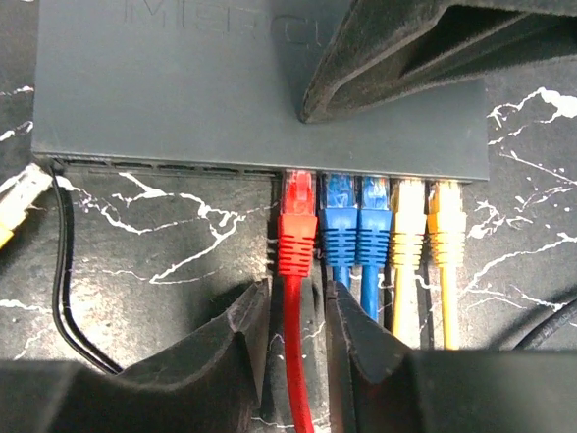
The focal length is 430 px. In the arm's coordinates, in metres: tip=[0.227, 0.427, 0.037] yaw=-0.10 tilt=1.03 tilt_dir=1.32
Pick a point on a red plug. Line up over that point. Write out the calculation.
Red plug: at (296, 231)
Going straight down, the gripper lands at: (293, 290)
Gap right in the image ≈ 0.001 m
Gap up in the image ≈ 0.021 m
Image right, in the arm's axes = (cos(yaw), sin(yaw)) = (cos(-0.10), sin(-0.10)) = (0.995, -0.100)
Image up, in the arm's axes = (-sin(yaw), cos(yaw)) = (0.100, 0.995)
Move = gap right * image right + gap up * image up = 0.001 * (0.995, -0.100) + 0.021 * (0.100, 0.995) = (0.003, 0.021) m
Goal = tip + move = (0.227, 0.427) + (0.003, 0.021) = (0.230, 0.448) m
Length of the move = sqrt(0.003^2 + 0.021^2) = 0.021 m
Lined up before moving (within 0.02 m)? 0.021 >= 0.02, so no
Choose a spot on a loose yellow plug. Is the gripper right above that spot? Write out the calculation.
Loose yellow plug: at (11, 202)
Going straight down, the gripper lands at: (293, 290)
Gap right in the image ≈ -0.093 m
Gap up in the image ≈ 0.029 m
Image right, in the arm's axes = (cos(yaw), sin(yaw)) = (cos(-0.10), sin(-0.10)) = (0.995, -0.100)
Image up, in the arm's axes = (-sin(yaw), cos(yaw)) = (0.100, 0.995)
Move = gap right * image right + gap up * image up = -0.093 * (0.995, -0.100) + 0.029 * (0.100, 0.995) = (-0.090, 0.038) m
Goal = tip + move = (0.227, 0.427) + (-0.090, 0.038) = (0.137, 0.465) m
Length of the move = sqrt((-0.090)^2 + 0.038^2) = 0.098 m
Lined up (within 0.02 m)? 0.098 >= 0.02, so no
